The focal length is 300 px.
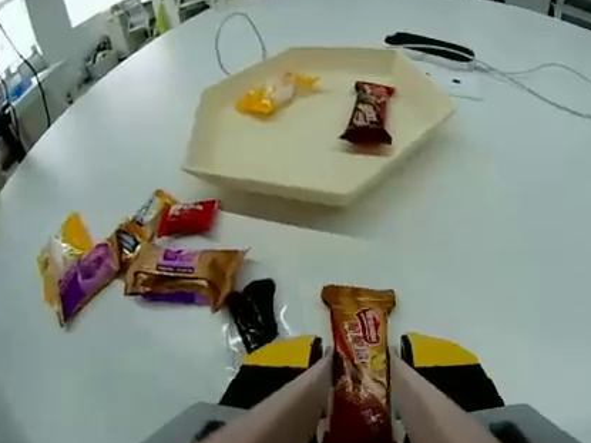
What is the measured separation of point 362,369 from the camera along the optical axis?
114 mm

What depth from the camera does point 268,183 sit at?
167 millimetres

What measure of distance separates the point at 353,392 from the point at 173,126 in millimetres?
298

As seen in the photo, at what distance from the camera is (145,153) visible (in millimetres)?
276

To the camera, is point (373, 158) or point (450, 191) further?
point (373, 158)

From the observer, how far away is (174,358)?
149 mm

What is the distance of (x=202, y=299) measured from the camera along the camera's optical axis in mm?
163

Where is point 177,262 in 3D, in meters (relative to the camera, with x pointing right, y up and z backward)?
(-0.068, -0.024, -0.160)

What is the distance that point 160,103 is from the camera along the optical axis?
344mm

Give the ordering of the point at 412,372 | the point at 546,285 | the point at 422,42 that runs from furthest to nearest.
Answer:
the point at 422,42
the point at 546,285
the point at 412,372

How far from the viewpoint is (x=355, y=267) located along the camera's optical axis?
0.161m

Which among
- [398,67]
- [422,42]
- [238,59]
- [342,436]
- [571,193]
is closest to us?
[342,436]

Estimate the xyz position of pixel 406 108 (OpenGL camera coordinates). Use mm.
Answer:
(90, 94, -226)

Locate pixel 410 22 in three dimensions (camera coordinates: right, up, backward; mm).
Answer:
(175, 330, -389)

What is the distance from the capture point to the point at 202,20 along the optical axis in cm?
63.6

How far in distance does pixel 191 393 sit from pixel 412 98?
0.874 feet

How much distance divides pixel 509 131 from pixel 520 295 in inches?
5.99

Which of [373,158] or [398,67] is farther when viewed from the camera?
[398,67]

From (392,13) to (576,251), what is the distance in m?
0.503

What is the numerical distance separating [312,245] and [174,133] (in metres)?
0.204

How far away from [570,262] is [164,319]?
24.9 centimetres

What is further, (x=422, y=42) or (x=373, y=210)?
(x=422, y=42)

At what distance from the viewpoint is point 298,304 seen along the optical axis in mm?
155
